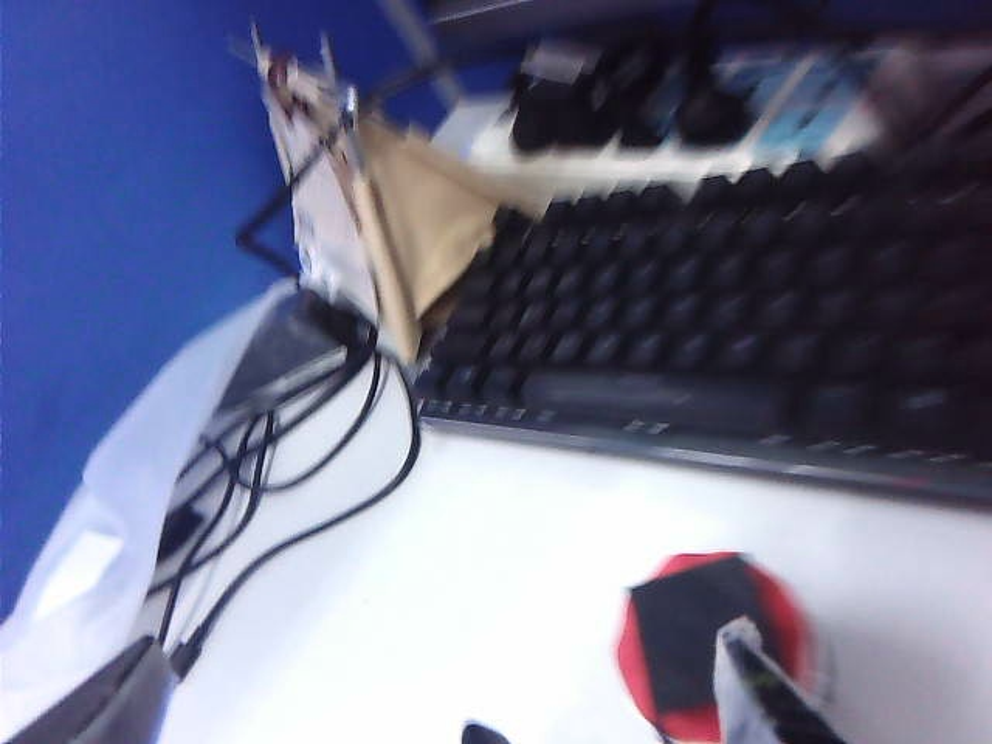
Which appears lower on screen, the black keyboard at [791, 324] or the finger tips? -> the finger tips
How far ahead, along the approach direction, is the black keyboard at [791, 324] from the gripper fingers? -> 17 centimetres
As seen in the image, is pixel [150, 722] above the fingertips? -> no
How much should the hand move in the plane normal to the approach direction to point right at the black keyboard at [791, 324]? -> 11 centimetres to the right; 4 centimetres down
